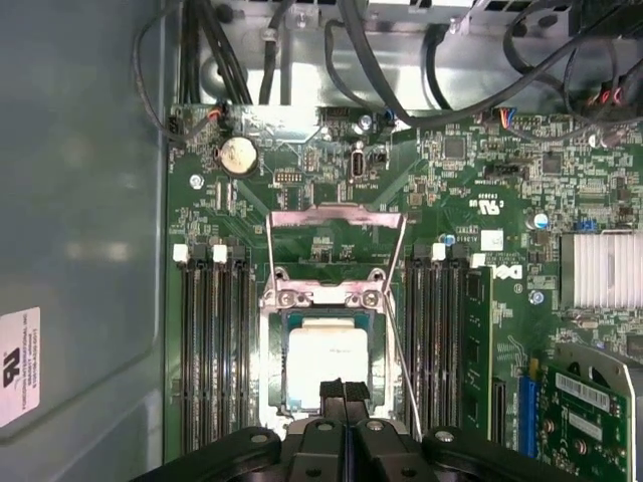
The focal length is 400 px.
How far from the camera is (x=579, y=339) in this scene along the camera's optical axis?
232mm

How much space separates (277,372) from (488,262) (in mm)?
137

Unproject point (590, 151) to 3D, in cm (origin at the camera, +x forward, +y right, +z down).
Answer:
(23.4, 16.0, -5.6)

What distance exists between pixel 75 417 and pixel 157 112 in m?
0.151

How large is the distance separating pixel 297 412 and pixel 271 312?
57 millimetres

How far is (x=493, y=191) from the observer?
0.231 m

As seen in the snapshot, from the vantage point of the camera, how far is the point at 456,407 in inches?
8.93

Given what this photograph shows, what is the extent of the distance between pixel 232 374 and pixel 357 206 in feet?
0.383

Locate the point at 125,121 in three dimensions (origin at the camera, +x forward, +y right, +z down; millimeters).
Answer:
(177, -88, -56)

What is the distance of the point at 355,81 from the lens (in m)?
0.242

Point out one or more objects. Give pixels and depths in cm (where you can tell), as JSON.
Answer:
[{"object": "load plate", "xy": [337, 216], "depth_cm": 21.9}, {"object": "thin lever wire", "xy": [399, 351]}, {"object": "motherboard", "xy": [462, 181], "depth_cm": 23.1}, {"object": "cpu", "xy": [327, 367], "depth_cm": 21.8}]

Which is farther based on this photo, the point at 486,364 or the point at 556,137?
the point at 556,137

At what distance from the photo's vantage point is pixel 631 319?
0.234m

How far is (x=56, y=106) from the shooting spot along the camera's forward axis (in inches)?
5.03

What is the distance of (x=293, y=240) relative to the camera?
22.6 centimetres

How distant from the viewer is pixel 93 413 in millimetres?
153

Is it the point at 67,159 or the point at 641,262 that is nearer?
the point at 67,159
